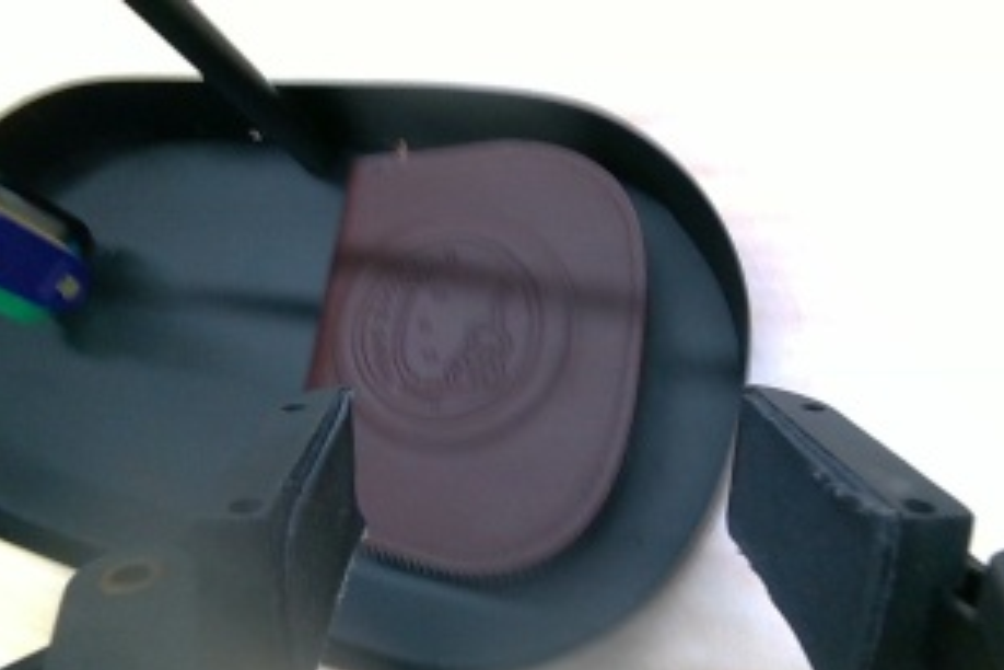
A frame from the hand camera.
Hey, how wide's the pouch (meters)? Around 0.084 m across.
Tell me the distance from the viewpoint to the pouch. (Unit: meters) That's 0.178 m.
